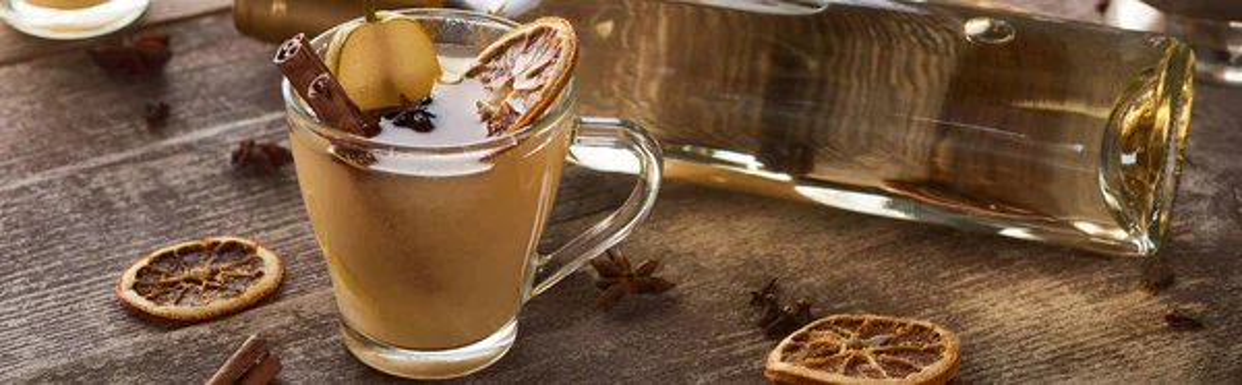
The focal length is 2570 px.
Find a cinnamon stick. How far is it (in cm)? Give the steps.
Position in the image: (321, 87)
Opposite edges: (282, 44), (365, 135)
Apparent size = √((365 − 282)² + (135 − 44)²) = 123 px
Real size ≈ 3.6 cm
Depth = focal length × real size ÷ apparent size = 2570 × 3.6 ÷ 123 = 75.2 cm
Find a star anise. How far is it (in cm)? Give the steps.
Position in the image: (626, 278)
Opposite edges: (599, 276), (675, 284)
Apparent size = √((675 − 599)² + (284 − 276)²) = 76 px
Real size ≈ 2.6 cm
Depth = focal length × real size ÷ apparent size = 2570 × 2.6 ÷ 76 = 87.9 cm
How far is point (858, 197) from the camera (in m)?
0.913
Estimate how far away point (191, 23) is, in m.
1.045
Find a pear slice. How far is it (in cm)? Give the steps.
Position in the image: (383, 61)
Opposite edges: (328, 56), (437, 65)
Apparent size = √((437 − 328)² + (65 − 56)²) = 109 px
Real size ≈ 3.4 cm
Depth = focal length × real size ÷ apparent size = 2570 × 3.4 ÷ 109 = 80.2 cm
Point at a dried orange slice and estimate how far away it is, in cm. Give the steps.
Position in the image: (201, 278)
Opposite edges: (116, 290), (282, 268)
Apparent size = √((282 − 116)² + (290 − 268)²) = 167 px
Real size ≈ 5.5 cm
Depth = focal length × real size ÷ apparent size = 2570 × 5.5 ÷ 167 = 84.6 cm
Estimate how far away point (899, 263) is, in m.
0.880
